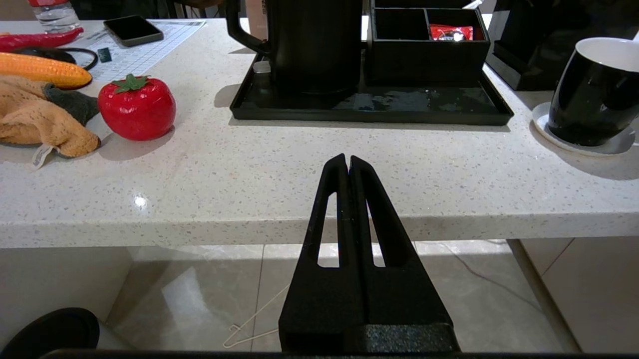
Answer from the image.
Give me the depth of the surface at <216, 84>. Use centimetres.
Maybe 50.9 cm.
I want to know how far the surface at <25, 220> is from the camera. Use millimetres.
Its depth is about 312 mm.
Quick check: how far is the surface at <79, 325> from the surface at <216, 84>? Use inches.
About 31.6 in.
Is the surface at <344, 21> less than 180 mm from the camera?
no
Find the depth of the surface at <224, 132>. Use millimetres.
About 413 mm from the camera.
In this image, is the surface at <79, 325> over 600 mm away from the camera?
yes
